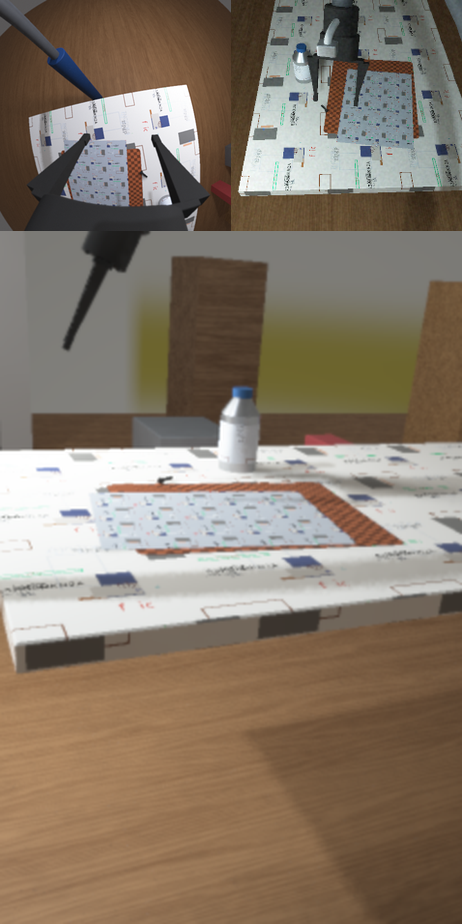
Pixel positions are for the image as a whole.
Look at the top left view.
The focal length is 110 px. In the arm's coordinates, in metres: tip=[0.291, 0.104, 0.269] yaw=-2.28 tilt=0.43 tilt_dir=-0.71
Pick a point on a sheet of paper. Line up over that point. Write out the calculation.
Sheet of paper: at (100, 173)
Spot straight below the gripper: (124, 131)
Offset right in the image ≈ -0.076 m
Offset up in the image ≈ -0.137 m
Image right, in the arm's axes = (cos(yaw), sin(yaw)) = (cos(-2.28), sin(-2.28)) = (-0.651, -0.759)
Image up, in the arm's axes = (-sin(yaw), cos(yaw)) = (0.759, -0.651)
Move = offset right · image right + offset up · image up = -0.076 · (-0.651, -0.759) + (-0.137) · (0.759, -0.651) = (-0.055, 0.147) m
Target = tip + move = (0.291, 0.104) + (-0.055, 0.147) = (0.236, 0.251) m
Length of the move = √((-0.055)² + 0.147²) = 0.157 m
Lined up to begin with (within 0.02 m)? 0.157 ≥ 0.02, so no
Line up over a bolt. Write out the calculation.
Bolt: at (143, 173)
Spot straight below the gripper: (124, 131)
Offset right in the image ≈ 0.059 m
Offset up in the image ≈ -0.133 m
Image right, in the arm's axes = (cos(yaw), sin(yaw)) = (cos(-2.28), sin(-2.28)) = (-0.651, -0.759)
Image up, in the arm's axes = (-sin(yaw), cos(yaw)) = (0.759, -0.651)
Move = offset right · image right + offset up · image up = 0.059 · (-0.651, -0.759) + (-0.133) · (0.759, -0.651) = (-0.139, 0.042) m
Target = tip + move = (0.291, 0.104) + (-0.139, 0.042) = (0.152, 0.146) m
Length of the move = √((-0.139)² + 0.042²) = 0.145 m
Lined up to begin with (within 0.02 m)? 0.145 ≥ 0.02, so no
